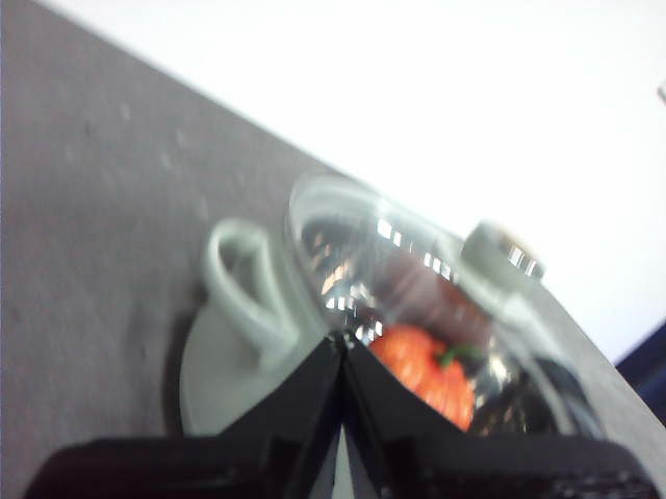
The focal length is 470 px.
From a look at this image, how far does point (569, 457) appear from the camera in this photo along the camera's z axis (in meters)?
0.054

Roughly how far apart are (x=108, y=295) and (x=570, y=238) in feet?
3.374

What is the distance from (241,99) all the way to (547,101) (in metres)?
0.549

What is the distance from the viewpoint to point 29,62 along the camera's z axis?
502mm

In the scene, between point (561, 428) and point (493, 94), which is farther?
point (493, 94)

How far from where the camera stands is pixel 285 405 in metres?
0.089

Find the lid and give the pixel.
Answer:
(416, 292)

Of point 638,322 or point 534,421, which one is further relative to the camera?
point 638,322

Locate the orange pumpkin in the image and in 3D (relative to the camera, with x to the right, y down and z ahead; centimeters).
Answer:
(427, 368), at (5.4, 7.4, 29.6)

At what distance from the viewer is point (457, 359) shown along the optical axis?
0.320m

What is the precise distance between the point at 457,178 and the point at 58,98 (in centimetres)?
69.3

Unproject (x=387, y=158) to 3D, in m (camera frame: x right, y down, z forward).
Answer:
(0.088, -0.172, 0.883)

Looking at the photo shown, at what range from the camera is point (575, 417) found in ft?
1.039

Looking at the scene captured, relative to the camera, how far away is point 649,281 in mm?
1222

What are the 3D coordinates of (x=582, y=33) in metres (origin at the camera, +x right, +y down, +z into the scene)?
(0.408, -0.367, 0.802)

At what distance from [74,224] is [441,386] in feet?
0.959

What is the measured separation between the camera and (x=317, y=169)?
812mm

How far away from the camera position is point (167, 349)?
32.2 cm

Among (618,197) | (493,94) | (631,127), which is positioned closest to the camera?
(493,94)
